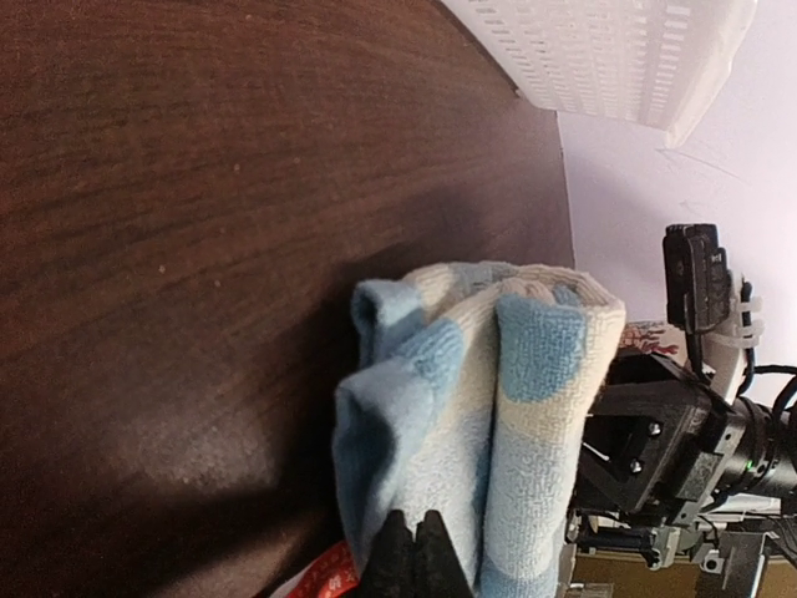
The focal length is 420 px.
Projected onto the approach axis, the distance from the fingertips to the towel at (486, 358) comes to 30 mm.
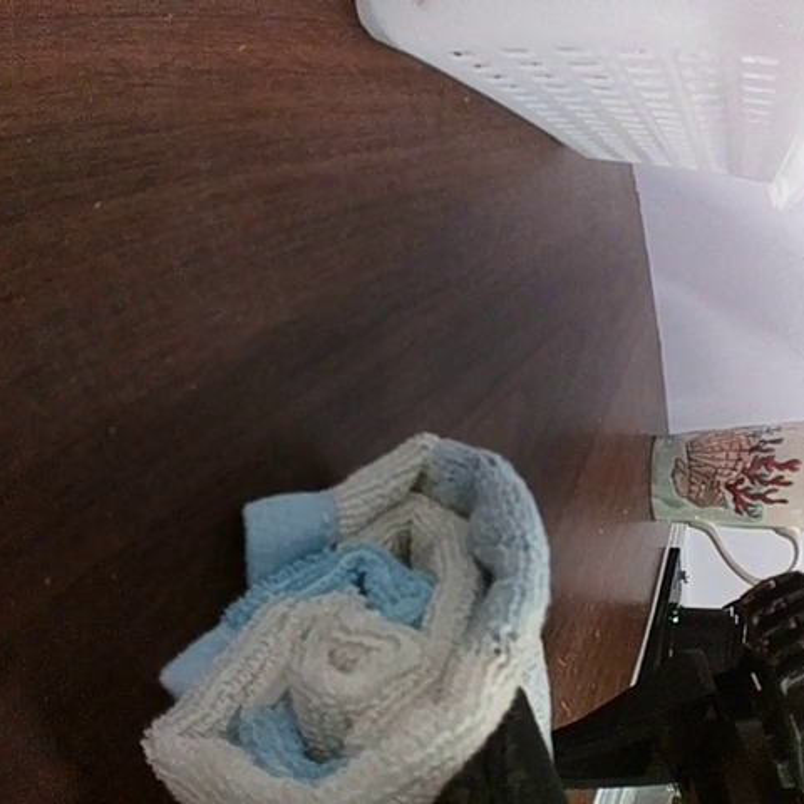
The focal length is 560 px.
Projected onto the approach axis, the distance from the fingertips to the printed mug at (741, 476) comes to 288 mm.
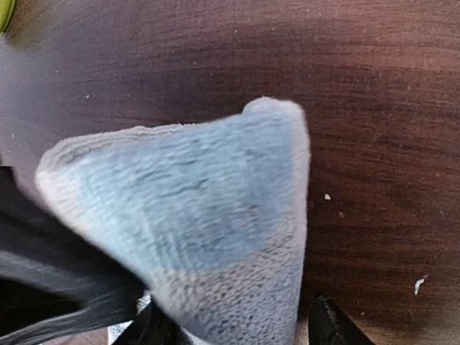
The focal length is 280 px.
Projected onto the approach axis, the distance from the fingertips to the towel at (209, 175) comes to 8 mm.
